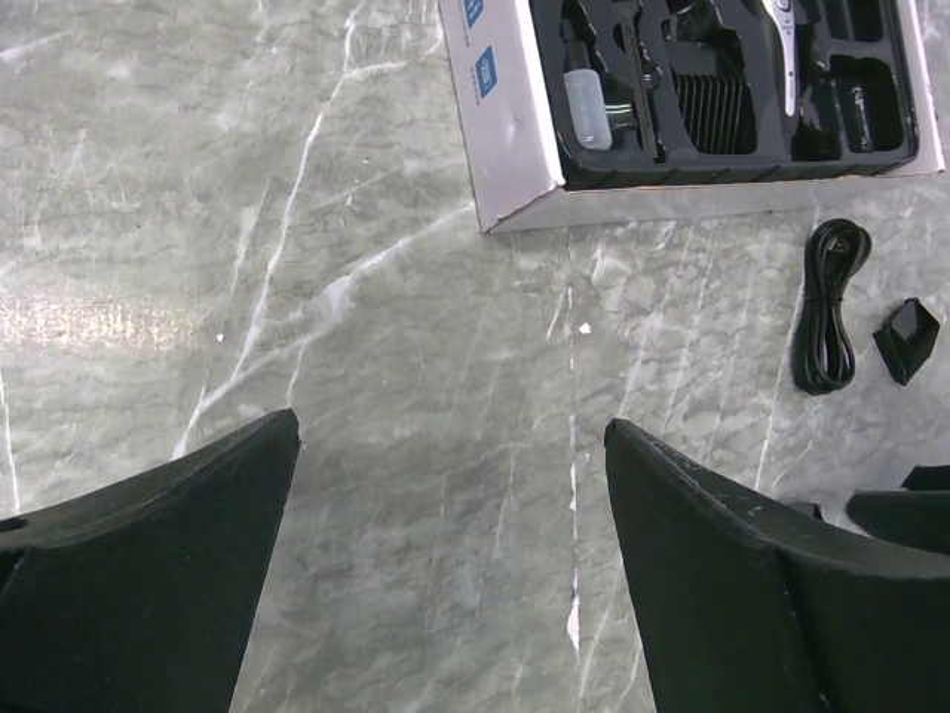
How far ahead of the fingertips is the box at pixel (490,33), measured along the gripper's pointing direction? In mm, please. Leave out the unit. 165
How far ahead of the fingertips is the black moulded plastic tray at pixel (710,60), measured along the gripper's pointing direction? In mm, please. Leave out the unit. 201
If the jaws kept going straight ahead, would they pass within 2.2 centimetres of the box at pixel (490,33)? No.
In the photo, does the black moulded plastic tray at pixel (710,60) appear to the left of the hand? No.
